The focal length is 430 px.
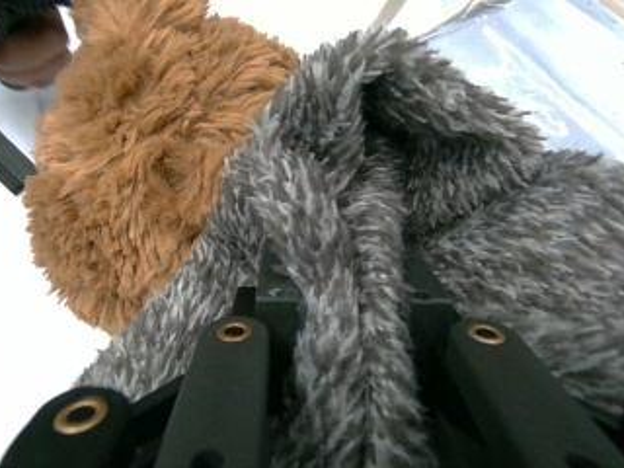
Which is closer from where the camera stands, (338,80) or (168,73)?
(338,80)

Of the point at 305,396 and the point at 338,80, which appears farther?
the point at 338,80

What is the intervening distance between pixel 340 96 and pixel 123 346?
0.072 metres

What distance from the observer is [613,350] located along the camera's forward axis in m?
0.083

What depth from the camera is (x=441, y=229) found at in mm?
111

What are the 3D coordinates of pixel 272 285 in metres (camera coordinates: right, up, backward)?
(-0.008, -0.010, -0.079)

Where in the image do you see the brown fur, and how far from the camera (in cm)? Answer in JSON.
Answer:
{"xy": [133, 147], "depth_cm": 15.4}

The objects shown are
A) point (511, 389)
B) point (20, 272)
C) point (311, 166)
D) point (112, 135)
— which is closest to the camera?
point (511, 389)

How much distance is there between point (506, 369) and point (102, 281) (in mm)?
149

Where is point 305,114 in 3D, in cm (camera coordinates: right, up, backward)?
(-0.2, 2.6, -9.1)

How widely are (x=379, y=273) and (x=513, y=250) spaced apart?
1.51 inches

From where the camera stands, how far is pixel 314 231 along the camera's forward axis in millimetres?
81

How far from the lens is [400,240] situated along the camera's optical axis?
0.088 meters

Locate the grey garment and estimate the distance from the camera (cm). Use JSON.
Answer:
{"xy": [465, 195], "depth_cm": 10.5}

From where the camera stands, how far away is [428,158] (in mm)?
105

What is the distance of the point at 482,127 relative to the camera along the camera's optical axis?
95 millimetres

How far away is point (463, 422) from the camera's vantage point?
65 millimetres

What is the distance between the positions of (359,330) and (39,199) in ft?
0.465

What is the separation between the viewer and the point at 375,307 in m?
0.076
